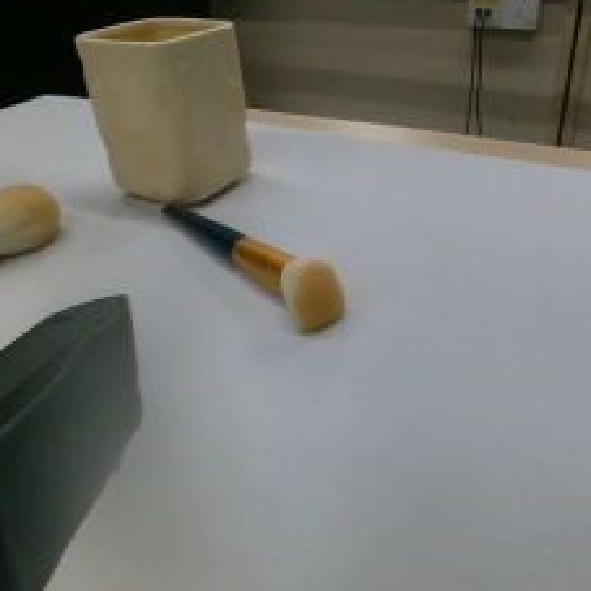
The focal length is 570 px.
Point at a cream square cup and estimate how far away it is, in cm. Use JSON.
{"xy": [162, 63], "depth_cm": 33.1}
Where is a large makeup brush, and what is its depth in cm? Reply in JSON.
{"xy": [11, 227], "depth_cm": 32.8}
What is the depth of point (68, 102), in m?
0.630
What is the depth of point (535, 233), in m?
0.343
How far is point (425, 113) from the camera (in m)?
1.579
